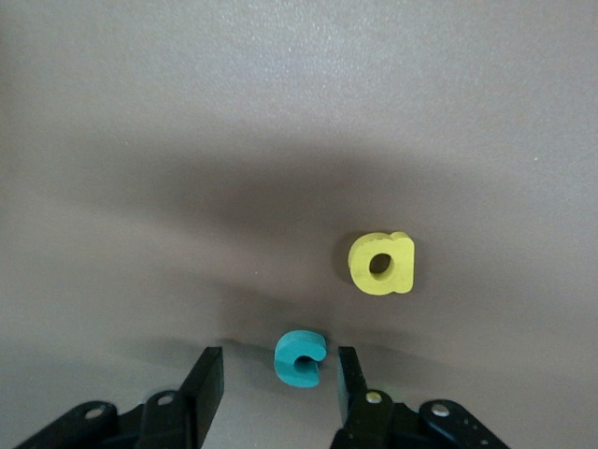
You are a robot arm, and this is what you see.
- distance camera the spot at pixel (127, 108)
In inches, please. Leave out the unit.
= 5.1
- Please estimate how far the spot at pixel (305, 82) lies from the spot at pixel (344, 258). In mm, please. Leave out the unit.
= 69
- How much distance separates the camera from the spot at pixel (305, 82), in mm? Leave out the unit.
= 128
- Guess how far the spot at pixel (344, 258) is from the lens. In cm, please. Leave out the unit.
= 14.8
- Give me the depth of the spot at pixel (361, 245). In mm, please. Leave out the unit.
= 140
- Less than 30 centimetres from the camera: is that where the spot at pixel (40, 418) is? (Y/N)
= Y
